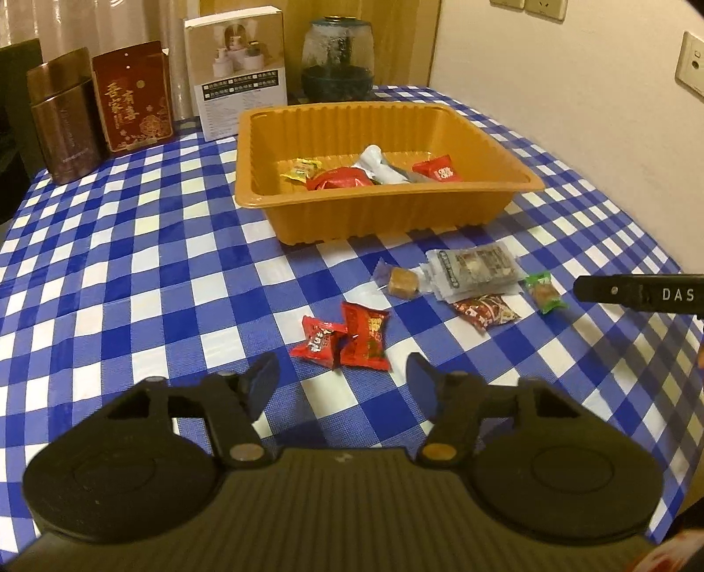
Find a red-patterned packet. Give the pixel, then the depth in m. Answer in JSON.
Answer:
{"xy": [484, 310], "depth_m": 0.222}

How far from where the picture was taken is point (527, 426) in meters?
0.062

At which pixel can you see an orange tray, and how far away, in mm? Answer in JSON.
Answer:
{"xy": [396, 216], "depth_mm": 272}

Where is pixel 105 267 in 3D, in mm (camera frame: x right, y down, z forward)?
(-222, -10, 248)

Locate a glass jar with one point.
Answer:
[337, 60]

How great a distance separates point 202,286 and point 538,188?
0.307 meters

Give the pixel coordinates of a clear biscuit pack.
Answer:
(475, 271)

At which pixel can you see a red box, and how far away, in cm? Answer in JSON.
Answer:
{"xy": [134, 97], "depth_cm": 34.8}

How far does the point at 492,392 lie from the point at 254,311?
0.184m

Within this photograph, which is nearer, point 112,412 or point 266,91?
point 112,412

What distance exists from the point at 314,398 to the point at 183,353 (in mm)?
95

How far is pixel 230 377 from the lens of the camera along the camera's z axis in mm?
98

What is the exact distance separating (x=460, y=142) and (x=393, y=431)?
1.106ft

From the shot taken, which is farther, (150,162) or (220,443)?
(150,162)

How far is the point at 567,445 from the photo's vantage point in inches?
2.06

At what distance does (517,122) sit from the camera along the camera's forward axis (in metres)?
0.515

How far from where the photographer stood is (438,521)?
41 millimetres

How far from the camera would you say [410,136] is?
39.9cm

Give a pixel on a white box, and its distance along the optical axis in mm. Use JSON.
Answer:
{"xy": [240, 71], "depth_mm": 374}

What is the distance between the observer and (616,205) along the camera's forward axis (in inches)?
15.25

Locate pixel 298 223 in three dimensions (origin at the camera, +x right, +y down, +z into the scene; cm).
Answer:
(-3.5, -4.3, 25.2)

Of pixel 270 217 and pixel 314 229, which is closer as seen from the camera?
pixel 270 217

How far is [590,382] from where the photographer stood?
0.631 feet
